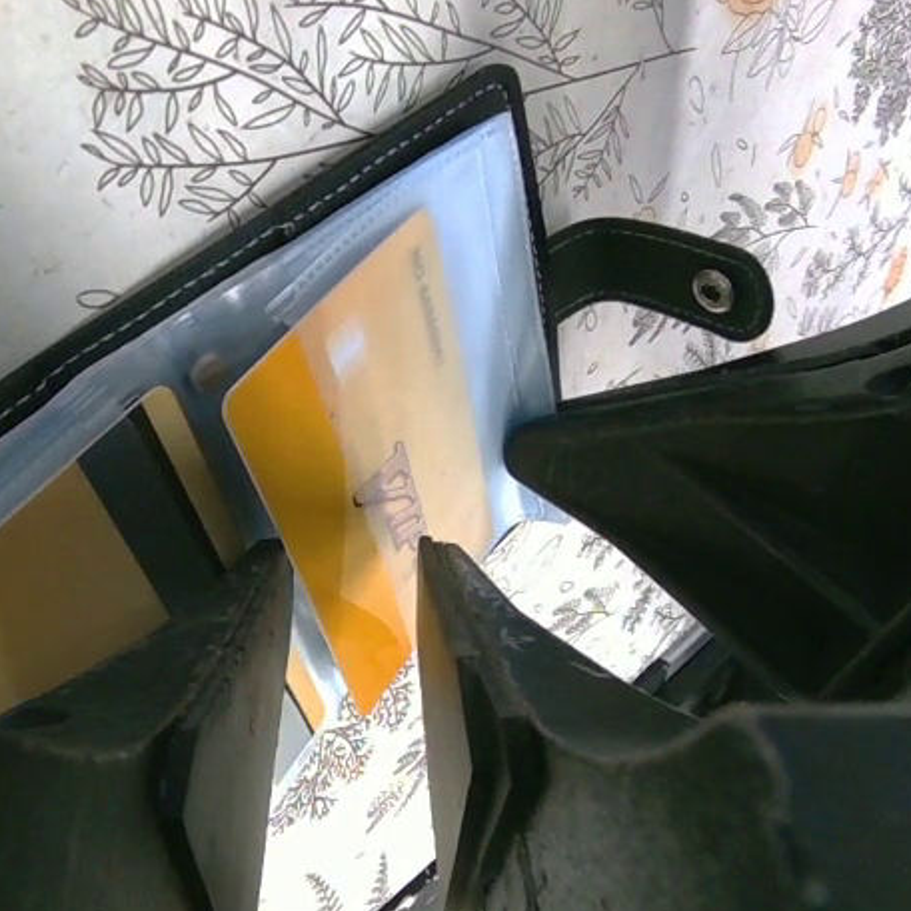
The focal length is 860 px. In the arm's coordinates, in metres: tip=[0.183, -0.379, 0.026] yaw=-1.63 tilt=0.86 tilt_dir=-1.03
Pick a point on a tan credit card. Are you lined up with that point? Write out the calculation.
Tan credit card: at (348, 418)
Where the gripper would land if lowered straight down: (332, 548)
Error right in the picture ~ 0.005 m
Error up in the picture ~ 0.023 m
Picture right, in the arm's axes = (cos(yaw), sin(yaw)) = (cos(-1.63), sin(-1.63)) = (-0.059, -0.998)
Picture up, in the arm's axes = (-sin(yaw), cos(yaw)) = (0.998, -0.059)
Move = error right * picture right + error up * picture up = 0.005 * (-0.059, -0.998) + 0.023 * (0.998, -0.059) = (0.023, -0.006) m
Target = tip + move = (0.183, -0.379) + (0.023, -0.006) = (0.206, -0.385) m
Length of the move = sqrt(0.023**2 + (-0.006)**2) = 0.024 m
Lined up (within 0.02 m)? 0.024 >= 0.02, so no
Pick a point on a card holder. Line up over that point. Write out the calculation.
Card holder: at (178, 338)
Where the gripper would land if lowered straight down: (332, 548)
Error right in the picture ~ -0.024 m
Error up in the picture ~ 0.042 m
Picture right, in the arm's axes = (cos(yaw), sin(yaw)) = (cos(-1.63), sin(-1.63)) = (-0.059, -0.998)
Picture up, in the arm's axes = (-sin(yaw), cos(yaw)) = (0.998, -0.059)
Move = error right * picture right + error up * picture up = -0.024 * (-0.059, -0.998) + 0.042 * (0.998, -0.059) = (0.043, 0.021) m
Target = tip + move = (0.183, -0.379) + (0.043, 0.021) = (0.226, -0.358) m
Length of the move = sqrt(0.043**2 + 0.021**2) = 0.048 m
Lined up before the move (within 0.02 m)? 0.048 >= 0.02, so no
